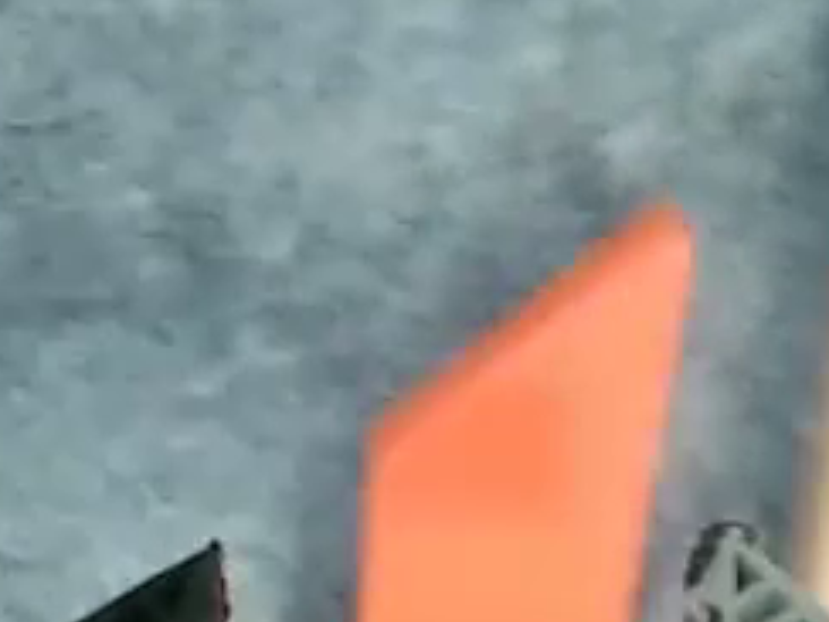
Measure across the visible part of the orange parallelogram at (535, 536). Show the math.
Real size: about 2.7 cm
Endpoints: (360, 506), (645, 556)
Size in pixels = sqrt((645 - 360)^2 + (556 - 506)^2) = 289 px
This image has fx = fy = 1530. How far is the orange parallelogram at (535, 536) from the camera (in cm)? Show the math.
Distance from the camera = focal length * real size / size in pixels = 1530 * 2.7 / 289 = 14.3 cm
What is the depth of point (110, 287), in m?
0.14
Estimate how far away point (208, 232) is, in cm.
13.9
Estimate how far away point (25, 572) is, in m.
0.16
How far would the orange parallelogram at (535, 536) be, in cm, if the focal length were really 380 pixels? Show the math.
Distance from the camera = focal length * real size / size in pixels = 380 * 2.7 / 289 = 3.6 cm
